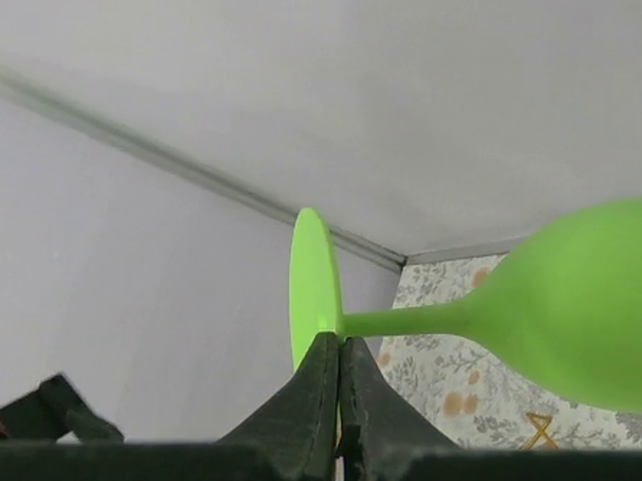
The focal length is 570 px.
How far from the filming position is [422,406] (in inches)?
34.77

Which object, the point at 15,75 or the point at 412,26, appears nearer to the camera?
the point at 412,26

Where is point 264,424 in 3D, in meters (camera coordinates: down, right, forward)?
(0.028, -0.009, 0.084)

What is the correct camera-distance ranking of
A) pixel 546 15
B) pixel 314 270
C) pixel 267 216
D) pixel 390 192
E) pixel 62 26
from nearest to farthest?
pixel 314 270 → pixel 546 15 → pixel 62 26 → pixel 390 192 → pixel 267 216

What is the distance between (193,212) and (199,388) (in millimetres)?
304

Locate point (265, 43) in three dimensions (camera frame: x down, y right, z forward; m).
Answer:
(-0.200, -0.056, 0.589)

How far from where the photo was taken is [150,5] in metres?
0.591

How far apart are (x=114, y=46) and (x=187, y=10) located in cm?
16.4

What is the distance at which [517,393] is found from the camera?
0.726m

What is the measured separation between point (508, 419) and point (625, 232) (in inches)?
23.80

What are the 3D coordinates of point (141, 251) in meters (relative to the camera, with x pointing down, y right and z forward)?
(0.019, -0.298, 0.951)

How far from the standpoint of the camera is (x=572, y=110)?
1.726 ft

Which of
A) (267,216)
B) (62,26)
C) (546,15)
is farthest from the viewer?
(267,216)

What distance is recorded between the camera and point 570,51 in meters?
0.457

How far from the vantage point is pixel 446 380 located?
2.815 ft

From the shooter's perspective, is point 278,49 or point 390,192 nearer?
point 278,49

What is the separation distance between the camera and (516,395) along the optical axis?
2.377 feet

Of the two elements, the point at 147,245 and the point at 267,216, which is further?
the point at 267,216

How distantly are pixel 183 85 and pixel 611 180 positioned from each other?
20.77 inches

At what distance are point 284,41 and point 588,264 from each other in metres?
0.462

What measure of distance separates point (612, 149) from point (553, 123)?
0.070m

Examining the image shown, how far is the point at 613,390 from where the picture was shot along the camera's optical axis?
0.574ft

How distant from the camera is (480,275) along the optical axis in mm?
890
